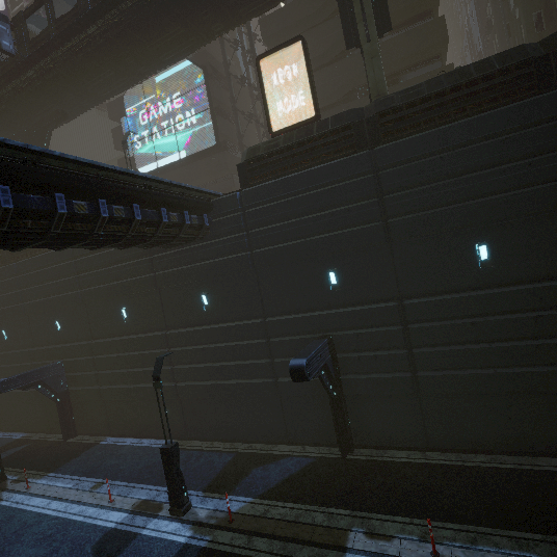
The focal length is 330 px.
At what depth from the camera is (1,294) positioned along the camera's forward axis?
2387 centimetres

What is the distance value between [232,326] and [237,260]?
3.22 meters

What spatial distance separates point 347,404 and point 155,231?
10665mm

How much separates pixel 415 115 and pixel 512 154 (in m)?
3.68

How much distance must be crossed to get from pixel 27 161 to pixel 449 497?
1579cm

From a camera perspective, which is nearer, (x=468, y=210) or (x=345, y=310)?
(x=468, y=210)

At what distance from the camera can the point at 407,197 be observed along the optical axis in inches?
487

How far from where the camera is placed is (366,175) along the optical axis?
43.0 feet

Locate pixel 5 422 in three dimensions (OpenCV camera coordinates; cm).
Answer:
(-2058, 1084, 2515)

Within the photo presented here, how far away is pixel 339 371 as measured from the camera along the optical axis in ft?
45.6

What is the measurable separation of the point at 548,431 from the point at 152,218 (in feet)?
52.0

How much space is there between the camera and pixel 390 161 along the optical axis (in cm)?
1250

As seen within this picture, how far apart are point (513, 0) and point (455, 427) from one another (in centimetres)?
2847

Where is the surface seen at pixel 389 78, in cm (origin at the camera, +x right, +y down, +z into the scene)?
(776, -1406, 2319)

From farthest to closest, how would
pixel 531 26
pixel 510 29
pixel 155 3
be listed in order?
1. pixel 510 29
2. pixel 531 26
3. pixel 155 3

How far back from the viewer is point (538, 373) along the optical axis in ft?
37.0

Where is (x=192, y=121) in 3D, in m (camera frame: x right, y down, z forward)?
(-7.30, -13.39, 28.05)

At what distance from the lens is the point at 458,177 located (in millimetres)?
11726

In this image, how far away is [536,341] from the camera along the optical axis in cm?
1127

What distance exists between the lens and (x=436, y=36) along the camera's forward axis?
2065 cm

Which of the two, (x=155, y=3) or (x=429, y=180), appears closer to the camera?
(x=429, y=180)

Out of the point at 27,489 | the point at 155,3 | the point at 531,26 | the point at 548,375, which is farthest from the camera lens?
the point at 531,26
